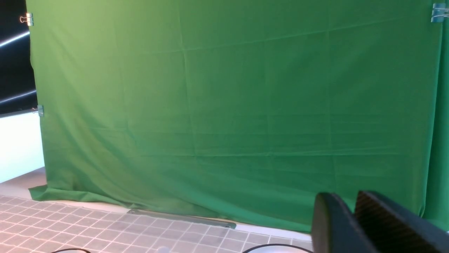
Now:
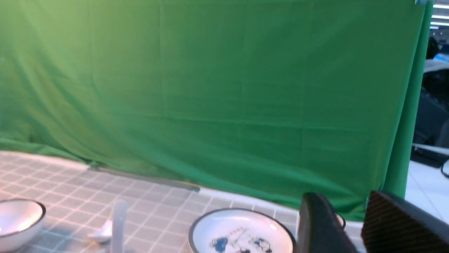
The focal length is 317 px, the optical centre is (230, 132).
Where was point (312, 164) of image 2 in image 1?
[347, 191]
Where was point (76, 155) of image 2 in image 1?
[117, 199]
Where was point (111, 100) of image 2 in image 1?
[145, 144]
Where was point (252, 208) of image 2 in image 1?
[291, 242]
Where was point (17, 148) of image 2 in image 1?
[63, 197]
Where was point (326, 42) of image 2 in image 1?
[347, 70]
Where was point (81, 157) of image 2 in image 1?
[121, 201]
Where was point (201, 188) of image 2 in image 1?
[237, 224]
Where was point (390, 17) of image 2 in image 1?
[408, 40]
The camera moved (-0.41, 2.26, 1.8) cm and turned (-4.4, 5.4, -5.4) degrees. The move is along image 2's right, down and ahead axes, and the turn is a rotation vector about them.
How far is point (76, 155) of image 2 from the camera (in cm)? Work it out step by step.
Same point in image 1: (117, 199)
Lens distortion: small
Corrected for the turn = (117, 199) rotated by (4.4, -5.4, 5.4) degrees = (79, 164)
Parallax in y = 164 − 155 = 9 px, too small to triangulate
Depth ≈ 83.8 cm
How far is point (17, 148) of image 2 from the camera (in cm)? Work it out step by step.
Same point in image 1: (63, 197)
Lens distortion: small
Corrected for the turn = (63, 197) rotated by (4.4, -5.4, 5.4) degrees = (20, 157)
Parallax in y = 157 − 148 = 9 px, too small to triangulate
Depth ≈ 84.9 cm
